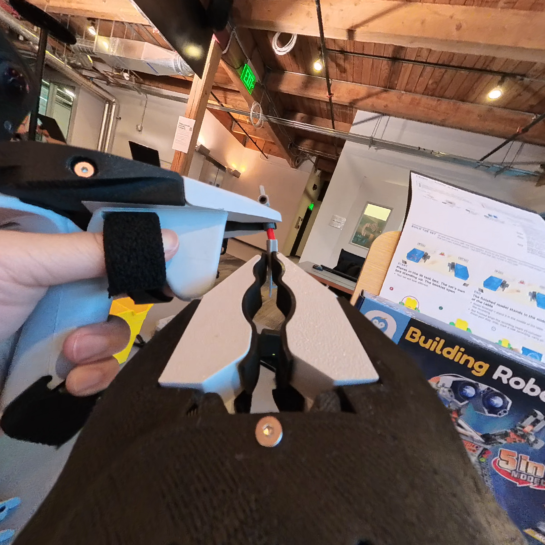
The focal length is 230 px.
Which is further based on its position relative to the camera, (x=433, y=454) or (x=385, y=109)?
(x=385, y=109)

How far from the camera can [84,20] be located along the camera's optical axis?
4.24 m

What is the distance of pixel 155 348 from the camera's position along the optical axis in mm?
74

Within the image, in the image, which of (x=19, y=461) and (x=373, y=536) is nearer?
(x=373, y=536)

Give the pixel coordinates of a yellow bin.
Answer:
(129, 321)

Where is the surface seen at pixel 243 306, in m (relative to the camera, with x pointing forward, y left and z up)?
(0.091, 0.011, -0.014)

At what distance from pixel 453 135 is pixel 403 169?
83.5 centimetres

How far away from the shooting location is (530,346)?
374 millimetres

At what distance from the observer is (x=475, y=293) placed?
39.5cm

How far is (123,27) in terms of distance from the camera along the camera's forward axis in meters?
3.85

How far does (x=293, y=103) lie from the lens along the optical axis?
4.79m

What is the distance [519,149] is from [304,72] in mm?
3510

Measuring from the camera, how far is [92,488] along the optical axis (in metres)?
0.04

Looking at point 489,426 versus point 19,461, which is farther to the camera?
point 489,426

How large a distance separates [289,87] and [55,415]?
5019mm

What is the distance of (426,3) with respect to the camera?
7.244 feet

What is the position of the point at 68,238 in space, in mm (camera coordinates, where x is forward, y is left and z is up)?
(86, 76, 13)

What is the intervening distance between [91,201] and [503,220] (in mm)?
632
